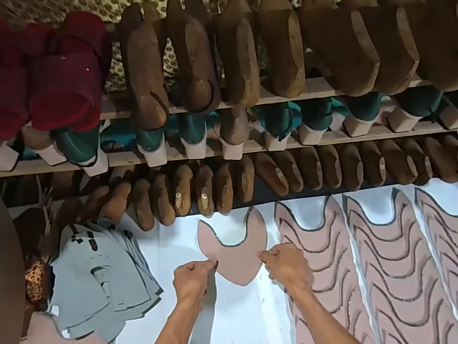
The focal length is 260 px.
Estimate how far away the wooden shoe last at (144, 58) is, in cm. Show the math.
Opposite edges: (145, 2), (151, 130)
Actual span ≈ 21.1 cm
Span in pixels = √((151 − 145)² + (130 − 2)²) = 128 px
Distance from the camera = focal length × actual span ÷ span in pixels = 260 × 21.1 ÷ 128 = 42.9 cm
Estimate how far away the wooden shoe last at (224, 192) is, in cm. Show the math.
Opposite edges: (222, 164), (225, 215)
Actual span ≈ 13.1 cm
Span in pixels = √((225 − 222)² + (215 − 164)²) = 51 px
Distance from the camera = focal length × actual span ÷ span in pixels = 260 × 13.1 ÷ 51 = 66.8 cm
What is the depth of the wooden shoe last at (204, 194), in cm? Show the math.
Opposite edges: (204, 165), (205, 216)
Actual span ≈ 13.2 cm
Span in pixels = √((205 − 204)² + (216 − 165)²) = 51 px
Distance from the camera = focal length × actual span ÷ span in pixels = 260 × 13.2 ÷ 51 = 67.3 cm
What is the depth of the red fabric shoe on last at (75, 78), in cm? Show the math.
Opposite edges: (74, 11), (74, 131)
Actual span ≈ 19.2 cm
Span in pixels = 131 − 11 = 120 px
Distance from the camera = focal length × actual span ÷ span in pixels = 260 × 19.2 ÷ 120 = 41.6 cm
